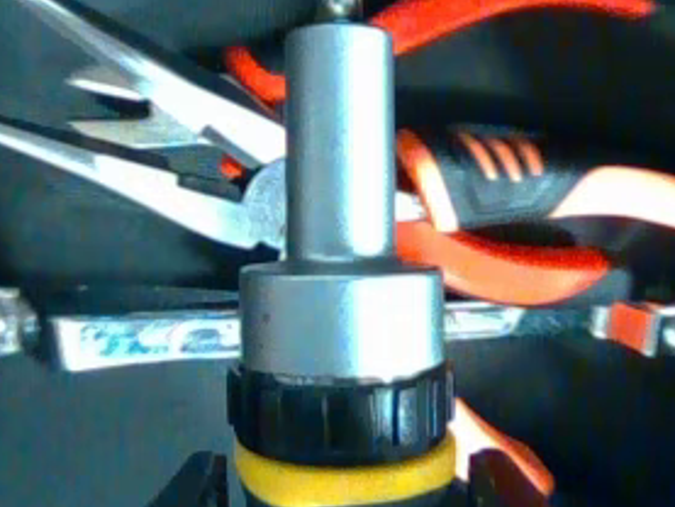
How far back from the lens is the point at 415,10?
13.6 centimeters

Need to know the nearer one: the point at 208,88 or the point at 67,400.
the point at 208,88

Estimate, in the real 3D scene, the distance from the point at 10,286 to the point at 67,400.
2.7 centimeters

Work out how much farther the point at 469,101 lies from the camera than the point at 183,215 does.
2.2 centimeters

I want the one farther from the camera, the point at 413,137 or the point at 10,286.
the point at 10,286

